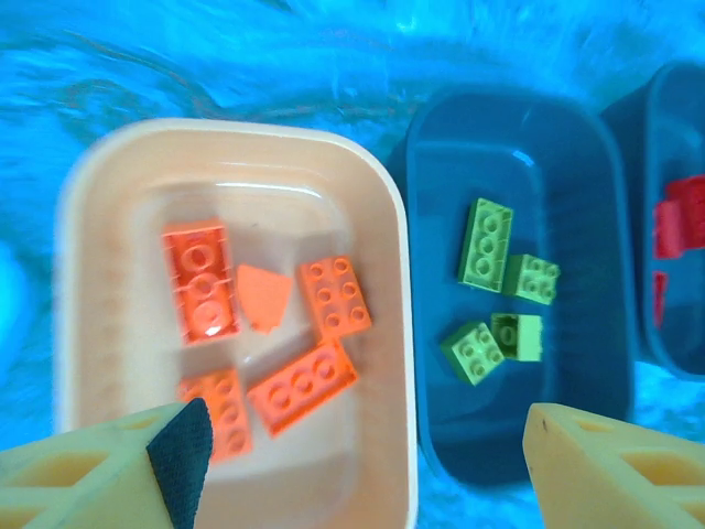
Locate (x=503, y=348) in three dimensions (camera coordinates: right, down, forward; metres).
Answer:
(0.106, 0.061, 0.313)

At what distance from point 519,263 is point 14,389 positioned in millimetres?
321

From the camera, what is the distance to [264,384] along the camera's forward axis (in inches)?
9.93

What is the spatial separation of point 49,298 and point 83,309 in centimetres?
5.7

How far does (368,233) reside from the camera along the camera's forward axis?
0.26 meters

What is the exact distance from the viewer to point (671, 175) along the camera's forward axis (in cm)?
39.9

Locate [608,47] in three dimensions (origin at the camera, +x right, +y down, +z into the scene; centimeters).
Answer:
(23.0, -19.9, 39.2)

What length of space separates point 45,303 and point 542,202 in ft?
1.12

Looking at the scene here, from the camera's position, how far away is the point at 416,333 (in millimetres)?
230

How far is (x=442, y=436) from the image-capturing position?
0.30m

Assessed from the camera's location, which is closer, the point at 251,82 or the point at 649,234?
the point at 251,82

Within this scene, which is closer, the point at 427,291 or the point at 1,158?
the point at 1,158

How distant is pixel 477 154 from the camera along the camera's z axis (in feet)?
1.08

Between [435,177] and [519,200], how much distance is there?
2.95 inches

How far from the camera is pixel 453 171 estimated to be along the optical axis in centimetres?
32.2

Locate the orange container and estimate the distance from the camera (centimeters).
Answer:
(402, 331), 23.2 centimeters

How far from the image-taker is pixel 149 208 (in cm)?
25.0

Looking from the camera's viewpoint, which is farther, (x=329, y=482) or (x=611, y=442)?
(x=329, y=482)
